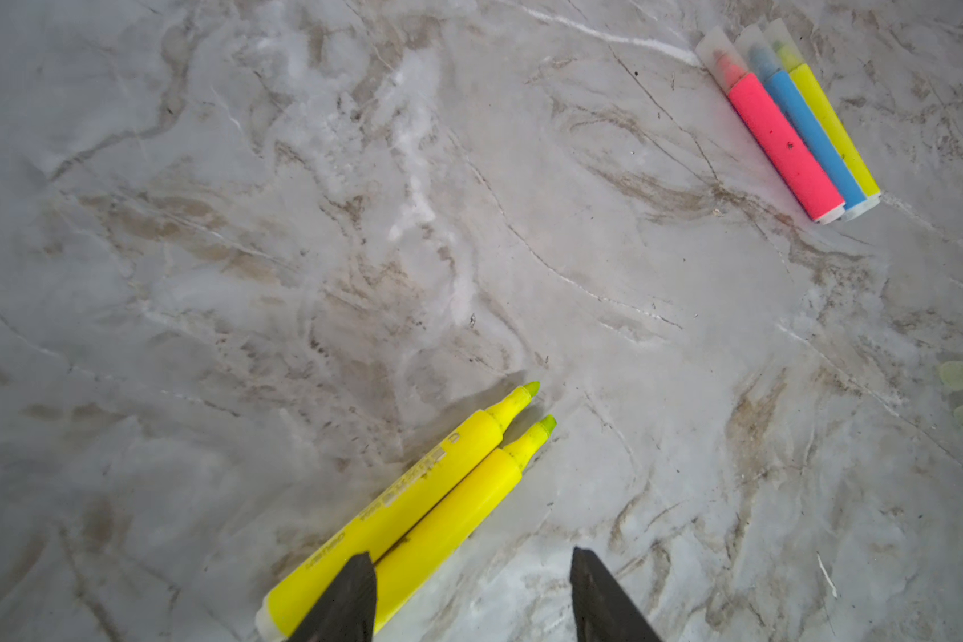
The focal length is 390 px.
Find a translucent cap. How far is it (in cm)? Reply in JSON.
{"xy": [717, 53], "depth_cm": 24.6}
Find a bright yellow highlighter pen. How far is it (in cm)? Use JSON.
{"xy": [378, 527], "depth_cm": 13.3}
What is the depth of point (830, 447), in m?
0.201
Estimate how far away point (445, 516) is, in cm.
14.0
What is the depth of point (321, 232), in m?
0.166
